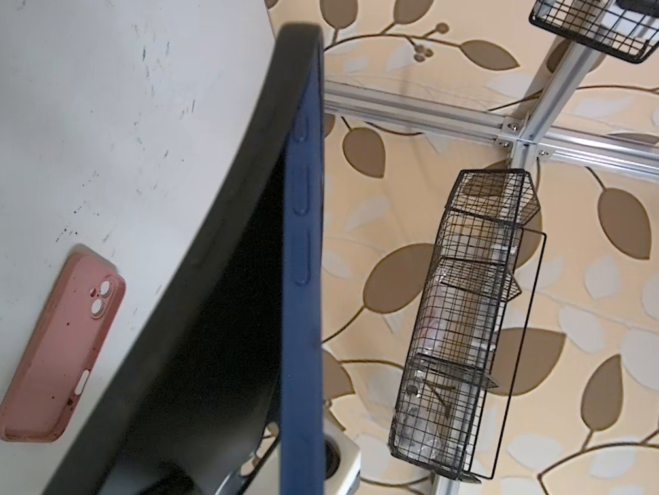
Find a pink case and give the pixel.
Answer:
(61,349)

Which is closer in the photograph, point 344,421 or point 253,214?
point 253,214

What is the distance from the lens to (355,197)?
776mm

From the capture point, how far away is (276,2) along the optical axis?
0.673m

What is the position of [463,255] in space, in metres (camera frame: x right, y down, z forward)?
(0.201, 0.015, 0.682)

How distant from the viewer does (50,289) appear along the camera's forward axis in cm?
33.6

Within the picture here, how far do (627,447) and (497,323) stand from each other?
241mm

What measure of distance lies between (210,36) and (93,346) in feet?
1.101

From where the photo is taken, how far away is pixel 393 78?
0.745 metres

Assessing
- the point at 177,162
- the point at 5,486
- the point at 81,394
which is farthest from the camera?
the point at 177,162

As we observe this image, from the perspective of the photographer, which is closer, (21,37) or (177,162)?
(21,37)

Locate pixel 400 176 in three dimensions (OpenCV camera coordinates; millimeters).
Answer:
(119, -109, 781)

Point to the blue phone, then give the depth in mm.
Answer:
(299, 319), 81 mm

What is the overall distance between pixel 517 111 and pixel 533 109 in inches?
1.56

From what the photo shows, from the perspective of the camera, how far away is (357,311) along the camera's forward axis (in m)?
0.717

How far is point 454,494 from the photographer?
1.948 ft

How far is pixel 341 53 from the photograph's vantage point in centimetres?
72.9

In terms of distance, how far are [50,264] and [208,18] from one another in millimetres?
301

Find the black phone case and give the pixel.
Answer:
(195, 293)

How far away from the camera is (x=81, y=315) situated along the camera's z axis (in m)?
0.372
